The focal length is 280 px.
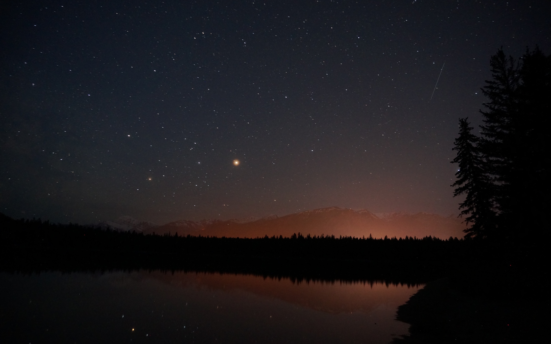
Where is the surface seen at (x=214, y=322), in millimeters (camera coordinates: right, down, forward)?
(-3259, 8103, 15188)

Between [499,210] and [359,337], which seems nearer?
[359,337]

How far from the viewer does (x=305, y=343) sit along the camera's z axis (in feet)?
40.1

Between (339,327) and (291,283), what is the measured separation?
69.4ft

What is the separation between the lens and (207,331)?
1353cm

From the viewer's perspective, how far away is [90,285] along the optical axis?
26156 mm

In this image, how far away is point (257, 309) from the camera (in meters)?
19.1

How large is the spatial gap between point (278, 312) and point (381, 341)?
778cm

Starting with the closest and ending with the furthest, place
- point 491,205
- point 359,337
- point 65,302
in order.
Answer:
point 359,337 < point 65,302 < point 491,205

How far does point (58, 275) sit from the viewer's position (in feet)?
107

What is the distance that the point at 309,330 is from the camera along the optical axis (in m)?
14.2

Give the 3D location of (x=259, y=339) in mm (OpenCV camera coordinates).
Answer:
(-729, 7457, 12617)

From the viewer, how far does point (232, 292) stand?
26.0 meters

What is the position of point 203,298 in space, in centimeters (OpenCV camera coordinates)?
(-562, 986, 2195)

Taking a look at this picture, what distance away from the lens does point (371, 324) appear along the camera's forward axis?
15492 millimetres

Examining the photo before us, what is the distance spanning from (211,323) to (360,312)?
32.3 feet

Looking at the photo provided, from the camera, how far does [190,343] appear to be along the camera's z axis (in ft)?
38.6

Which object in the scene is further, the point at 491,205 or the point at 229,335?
the point at 491,205

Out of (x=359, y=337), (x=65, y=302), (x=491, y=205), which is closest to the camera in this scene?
(x=359, y=337)

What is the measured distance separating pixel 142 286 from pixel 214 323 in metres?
16.0

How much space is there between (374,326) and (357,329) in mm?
1338

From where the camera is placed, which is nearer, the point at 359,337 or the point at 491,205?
the point at 359,337

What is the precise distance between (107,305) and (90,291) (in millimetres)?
6626
